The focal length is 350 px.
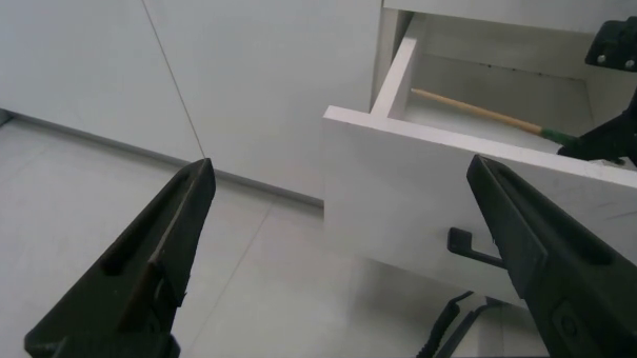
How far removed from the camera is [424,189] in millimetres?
311

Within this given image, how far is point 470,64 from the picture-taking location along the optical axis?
63.6cm

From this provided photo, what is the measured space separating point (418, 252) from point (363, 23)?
291 millimetres

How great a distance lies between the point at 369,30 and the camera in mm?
454

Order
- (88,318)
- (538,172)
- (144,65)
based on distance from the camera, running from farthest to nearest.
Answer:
1. (144,65)
2. (538,172)
3. (88,318)

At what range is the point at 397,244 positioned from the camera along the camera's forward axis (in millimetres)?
386

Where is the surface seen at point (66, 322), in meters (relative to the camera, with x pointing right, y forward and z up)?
(-0.049, 0.067, -0.028)

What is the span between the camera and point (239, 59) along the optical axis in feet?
1.841

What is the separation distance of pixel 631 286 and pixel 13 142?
1361 mm

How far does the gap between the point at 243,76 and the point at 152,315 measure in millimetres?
550

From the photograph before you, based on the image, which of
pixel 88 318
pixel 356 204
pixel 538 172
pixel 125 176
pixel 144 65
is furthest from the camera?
pixel 125 176

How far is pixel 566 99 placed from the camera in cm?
56.8

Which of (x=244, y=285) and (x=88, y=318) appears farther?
(x=244, y=285)

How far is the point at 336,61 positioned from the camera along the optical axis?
50.4cm

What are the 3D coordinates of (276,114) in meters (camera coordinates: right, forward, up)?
(-0.077, 0.619, 0.115)

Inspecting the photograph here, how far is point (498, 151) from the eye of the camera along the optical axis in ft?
0.859

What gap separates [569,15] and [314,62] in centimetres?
30.9

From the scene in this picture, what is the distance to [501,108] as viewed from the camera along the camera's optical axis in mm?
563

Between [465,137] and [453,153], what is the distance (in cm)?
1.5

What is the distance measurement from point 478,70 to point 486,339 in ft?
1.621

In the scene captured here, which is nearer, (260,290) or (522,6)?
(522,6)

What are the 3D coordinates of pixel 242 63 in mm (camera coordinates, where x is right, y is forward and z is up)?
(-124, 566, 186)

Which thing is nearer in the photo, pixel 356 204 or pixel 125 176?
pixel 356 204
